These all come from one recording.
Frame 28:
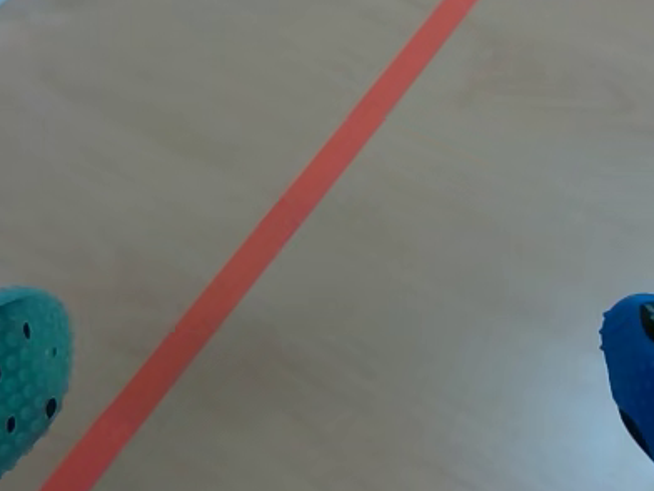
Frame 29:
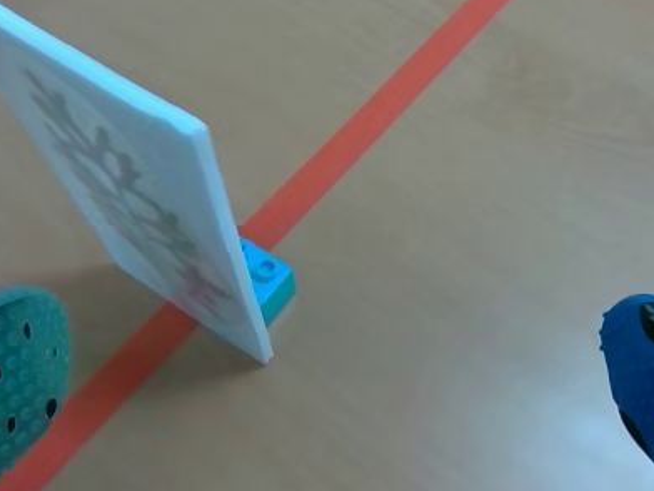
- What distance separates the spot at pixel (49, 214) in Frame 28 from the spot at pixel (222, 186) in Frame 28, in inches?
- About 4.1 in
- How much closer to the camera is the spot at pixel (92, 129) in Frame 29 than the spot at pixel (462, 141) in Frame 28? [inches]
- 6.8 in
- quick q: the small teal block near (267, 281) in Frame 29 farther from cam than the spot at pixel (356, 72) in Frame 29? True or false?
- False
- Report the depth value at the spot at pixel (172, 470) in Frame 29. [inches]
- About 10.8 in
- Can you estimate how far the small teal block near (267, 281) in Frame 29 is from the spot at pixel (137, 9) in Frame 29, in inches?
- About 8.7 in
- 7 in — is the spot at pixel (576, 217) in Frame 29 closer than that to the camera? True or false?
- False
